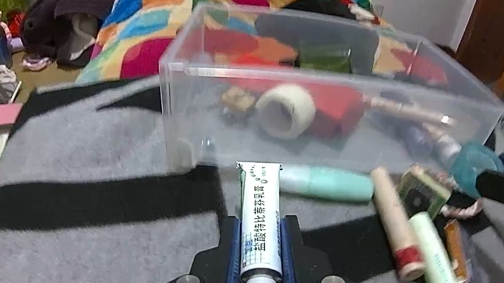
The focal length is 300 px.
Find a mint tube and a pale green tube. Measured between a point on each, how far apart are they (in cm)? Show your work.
Mint tube: at (324, 184), depth ≈ 18.3 cm
Pale green tube: at (442, 265), depth ≈ 13.8 cm
Gap in the image plane ≈ 7.6 cm
Depth gap = 18.3 - 13.8 = 4.5 cm
Distance = √(gap in the image plane² + depth gap²) = √(7.6² + 4.5²) = 8.8 cm
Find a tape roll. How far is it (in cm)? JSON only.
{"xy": [287, 110], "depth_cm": 17.6}
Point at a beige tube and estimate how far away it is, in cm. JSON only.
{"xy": [398, 226], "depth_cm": 16.3}
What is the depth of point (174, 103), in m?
0.164
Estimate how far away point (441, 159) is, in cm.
21.3
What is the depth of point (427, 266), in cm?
14.3
